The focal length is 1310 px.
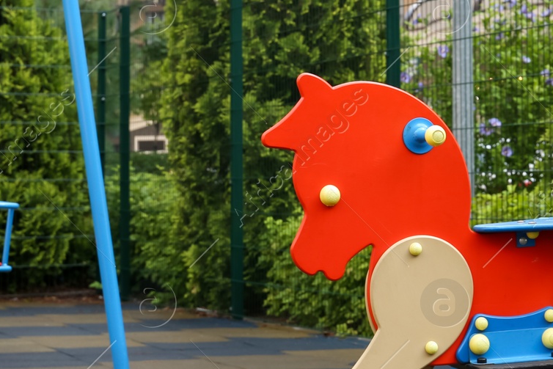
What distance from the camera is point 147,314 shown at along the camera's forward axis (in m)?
11.2

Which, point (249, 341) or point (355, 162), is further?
point (249, 341)

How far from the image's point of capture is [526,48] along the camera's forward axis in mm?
7415

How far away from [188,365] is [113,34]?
222 inches

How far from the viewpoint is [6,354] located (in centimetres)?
852

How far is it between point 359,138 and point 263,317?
22.2 ft

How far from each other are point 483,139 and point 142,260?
4826mm

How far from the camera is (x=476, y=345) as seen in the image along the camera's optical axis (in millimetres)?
4021

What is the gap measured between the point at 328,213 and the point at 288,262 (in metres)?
5.70

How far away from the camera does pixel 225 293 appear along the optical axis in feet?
35.5

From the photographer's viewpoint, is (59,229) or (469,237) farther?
(59,229)

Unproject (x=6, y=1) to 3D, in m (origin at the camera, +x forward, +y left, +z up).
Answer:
(12.45, 2.57, 1.75)

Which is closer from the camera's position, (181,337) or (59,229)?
(181,337)

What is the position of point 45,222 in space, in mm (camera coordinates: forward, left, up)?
(12346, 2170, -358)

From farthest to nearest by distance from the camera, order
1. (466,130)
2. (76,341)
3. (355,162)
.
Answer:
(76,341), (466,130), (355,162)

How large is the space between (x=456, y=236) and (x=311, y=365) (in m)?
3.91

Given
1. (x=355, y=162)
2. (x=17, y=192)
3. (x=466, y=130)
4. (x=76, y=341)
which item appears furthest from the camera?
(x=17, y=192)

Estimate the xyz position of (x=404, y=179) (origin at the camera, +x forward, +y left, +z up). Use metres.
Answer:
(4.04, -0.40, 0.02)

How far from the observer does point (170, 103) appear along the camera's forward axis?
11520 millimetres

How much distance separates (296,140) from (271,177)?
6.00 metres

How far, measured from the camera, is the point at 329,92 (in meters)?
3.94

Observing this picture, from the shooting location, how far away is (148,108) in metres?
12.5

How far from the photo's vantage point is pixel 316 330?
9.69 metres
